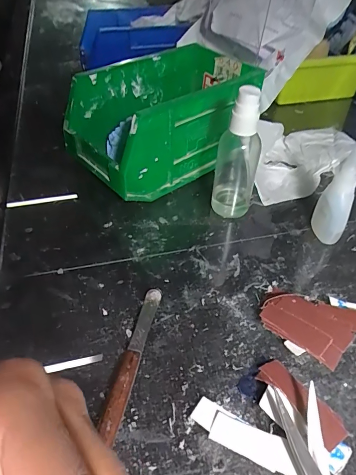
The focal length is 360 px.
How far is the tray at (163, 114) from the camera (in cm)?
35.6
